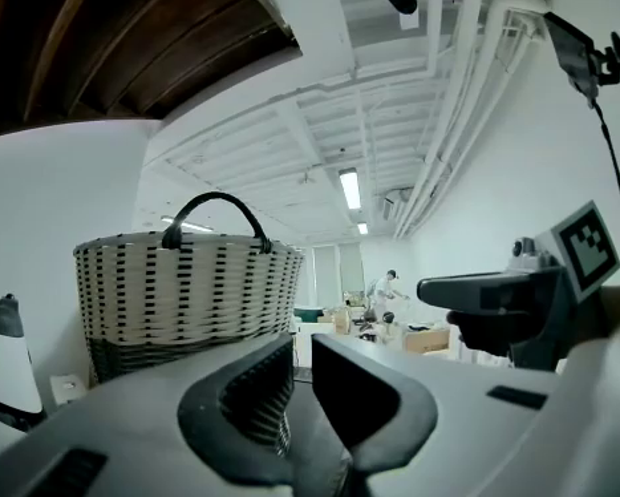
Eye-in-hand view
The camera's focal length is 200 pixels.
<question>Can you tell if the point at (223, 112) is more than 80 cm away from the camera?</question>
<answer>Yes</answer>
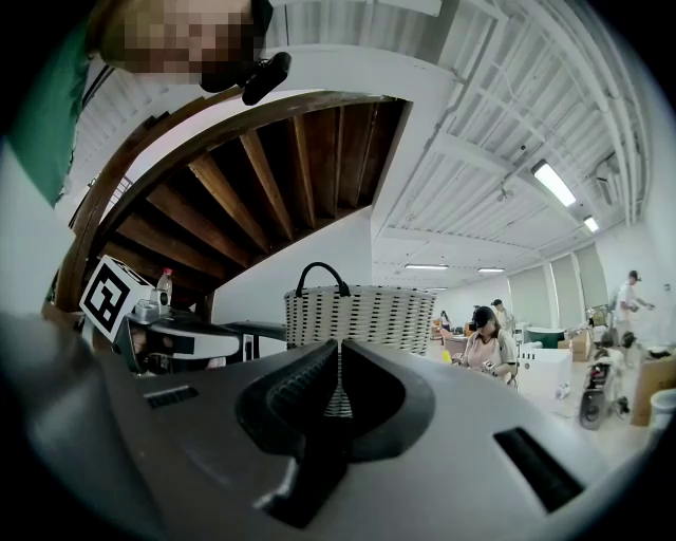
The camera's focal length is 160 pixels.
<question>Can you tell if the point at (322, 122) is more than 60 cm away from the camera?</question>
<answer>Yes</answer>
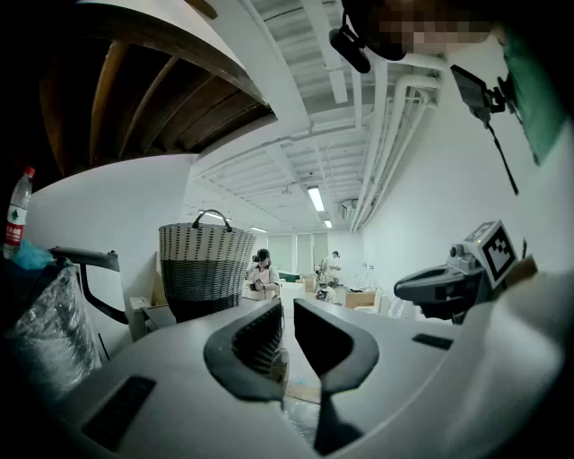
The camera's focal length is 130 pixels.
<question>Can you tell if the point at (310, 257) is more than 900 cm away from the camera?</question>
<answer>No</answer>
